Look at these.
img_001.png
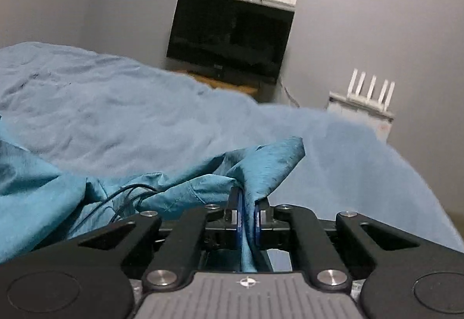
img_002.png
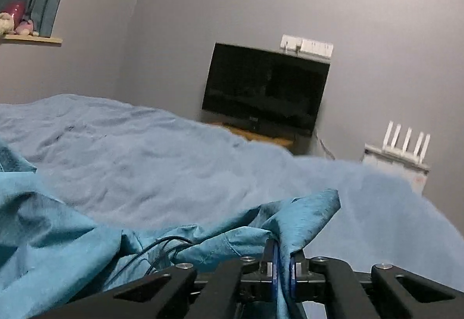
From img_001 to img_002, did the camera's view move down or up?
Up
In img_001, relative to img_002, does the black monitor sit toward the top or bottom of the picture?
Top
